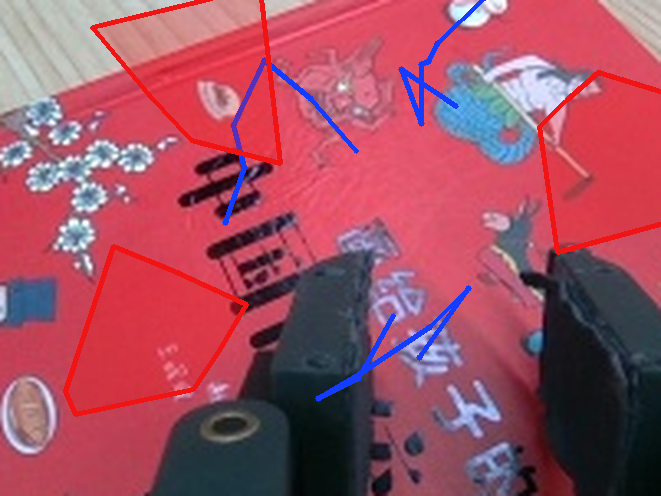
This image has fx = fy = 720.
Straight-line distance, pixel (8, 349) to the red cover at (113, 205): 1.2 in.
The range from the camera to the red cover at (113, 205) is 5.4 in.
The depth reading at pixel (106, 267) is 5.1 in.
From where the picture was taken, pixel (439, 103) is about 5.6 in away.
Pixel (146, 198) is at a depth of 5.4 in.
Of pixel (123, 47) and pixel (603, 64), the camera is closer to pixel (603, 64).
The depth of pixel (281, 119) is 5.7 in.
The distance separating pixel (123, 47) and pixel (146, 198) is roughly 2.3 in.
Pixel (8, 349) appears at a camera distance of 4.8 in.
